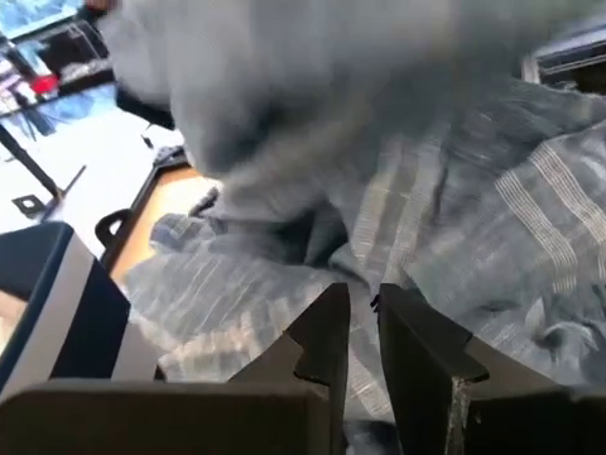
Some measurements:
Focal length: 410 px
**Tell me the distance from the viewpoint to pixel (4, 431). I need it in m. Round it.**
0.04 m

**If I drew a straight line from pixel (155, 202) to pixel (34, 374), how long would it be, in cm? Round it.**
60 cm

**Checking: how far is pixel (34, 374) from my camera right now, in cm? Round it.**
26 cm

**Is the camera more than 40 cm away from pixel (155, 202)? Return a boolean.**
true

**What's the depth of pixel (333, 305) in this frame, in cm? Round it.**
9 cm

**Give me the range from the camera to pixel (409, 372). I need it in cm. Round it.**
6 cm

